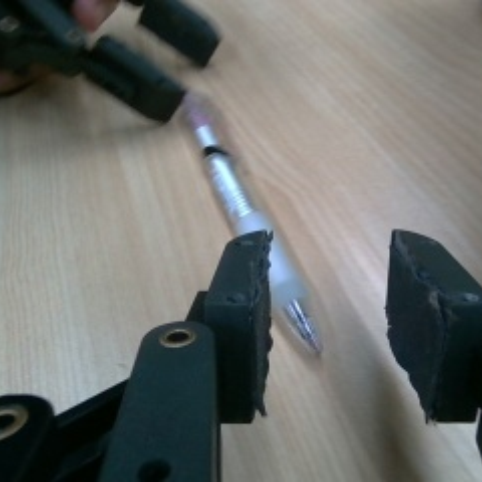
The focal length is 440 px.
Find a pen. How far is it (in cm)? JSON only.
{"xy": [246, 217], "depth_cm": 16.1}
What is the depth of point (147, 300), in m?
0.150
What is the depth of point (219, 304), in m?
0.071
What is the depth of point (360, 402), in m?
0.119
